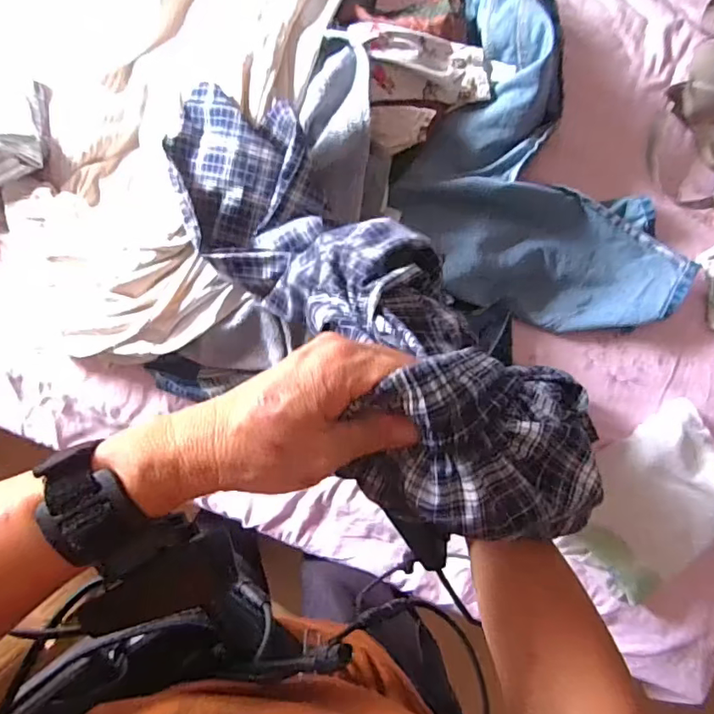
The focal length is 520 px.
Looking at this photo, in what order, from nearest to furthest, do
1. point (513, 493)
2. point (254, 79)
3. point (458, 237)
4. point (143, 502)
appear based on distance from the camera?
point (143, 502), point (513, 493), point (254, 79), point (458, 237)

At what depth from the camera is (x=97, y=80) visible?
70.3 centimetres

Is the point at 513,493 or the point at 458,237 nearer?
the point at 513,493

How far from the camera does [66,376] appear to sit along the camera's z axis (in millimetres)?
698

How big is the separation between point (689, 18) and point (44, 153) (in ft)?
3.075

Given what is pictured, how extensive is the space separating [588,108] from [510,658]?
79.0cm

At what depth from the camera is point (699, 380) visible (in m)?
0.739

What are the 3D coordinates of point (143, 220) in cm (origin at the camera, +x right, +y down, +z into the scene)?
(-26.2, -16.9, 66.2)

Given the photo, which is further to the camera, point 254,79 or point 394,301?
point 254,79

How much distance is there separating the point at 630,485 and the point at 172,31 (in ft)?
2.900

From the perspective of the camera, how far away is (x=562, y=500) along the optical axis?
27.5cm

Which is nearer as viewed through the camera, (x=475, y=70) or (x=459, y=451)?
(x=459, y=451)

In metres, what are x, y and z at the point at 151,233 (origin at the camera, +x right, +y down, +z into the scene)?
(-0.251, -0.152, 0.656)

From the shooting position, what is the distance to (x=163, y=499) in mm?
237

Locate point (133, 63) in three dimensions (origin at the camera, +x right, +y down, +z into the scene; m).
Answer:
(-0.293, -0.388, 0.705)

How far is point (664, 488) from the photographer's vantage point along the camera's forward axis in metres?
0.688

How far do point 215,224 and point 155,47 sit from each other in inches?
12.24

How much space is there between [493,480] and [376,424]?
0.065 meters

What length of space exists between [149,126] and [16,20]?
0.236 m

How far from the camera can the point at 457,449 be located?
0.813ft

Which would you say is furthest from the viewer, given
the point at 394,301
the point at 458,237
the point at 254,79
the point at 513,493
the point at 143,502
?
the point at 458,237

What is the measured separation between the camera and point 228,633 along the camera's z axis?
344mm

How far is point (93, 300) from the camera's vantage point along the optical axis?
66.3 cm
